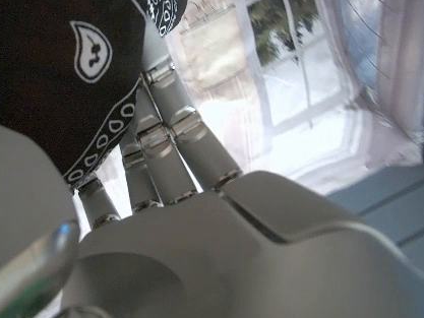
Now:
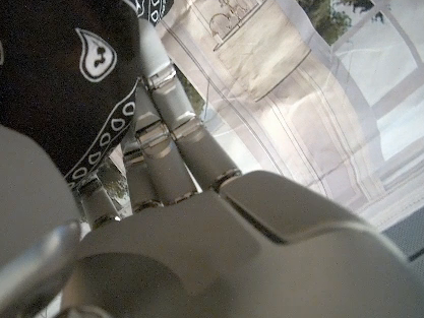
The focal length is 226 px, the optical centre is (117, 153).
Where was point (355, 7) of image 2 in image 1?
[284, 45]
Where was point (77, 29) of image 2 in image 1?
moved
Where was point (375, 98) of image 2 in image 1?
[278, 120]
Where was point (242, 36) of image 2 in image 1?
[205, 30]
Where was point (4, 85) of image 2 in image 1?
moved
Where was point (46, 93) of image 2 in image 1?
moved
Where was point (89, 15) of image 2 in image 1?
moved
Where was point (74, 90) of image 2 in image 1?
moved
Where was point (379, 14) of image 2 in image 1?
[296, 57]
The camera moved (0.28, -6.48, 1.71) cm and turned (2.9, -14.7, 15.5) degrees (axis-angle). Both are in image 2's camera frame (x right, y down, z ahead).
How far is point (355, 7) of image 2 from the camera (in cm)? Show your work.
Match in image 1: (284, 45)
Lens distortion: small, but non-square pixels can throw off triangulation
Depth ≈ 35.3 cm
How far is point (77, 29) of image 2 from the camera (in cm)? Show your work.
Match in image 1: it moved, so can't triangulate
Depth ≈ 7.9 cm
